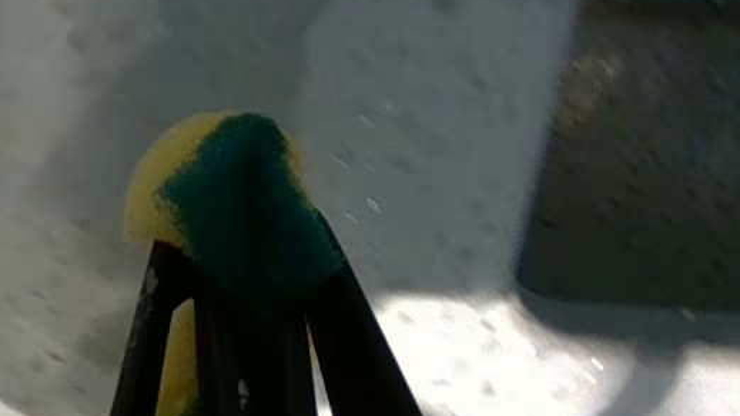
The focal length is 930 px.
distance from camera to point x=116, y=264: 161 mm
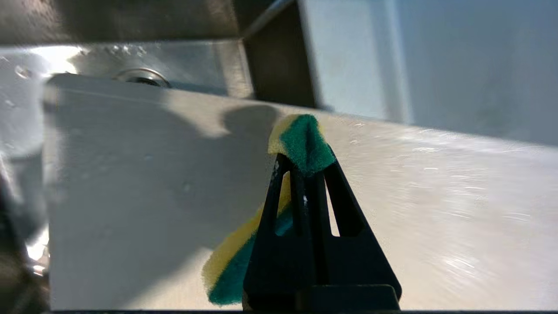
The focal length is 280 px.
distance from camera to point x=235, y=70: 649 mm
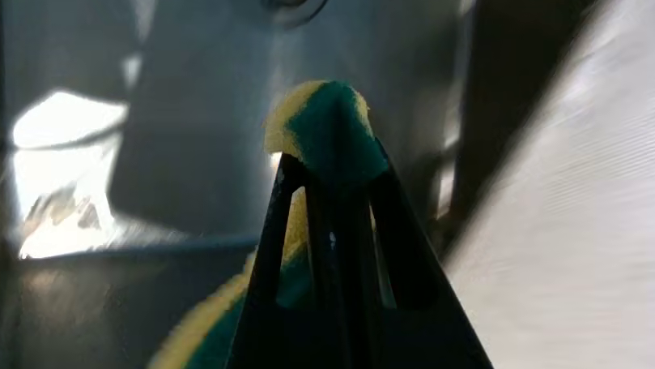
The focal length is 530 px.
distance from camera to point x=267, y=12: 482 mm
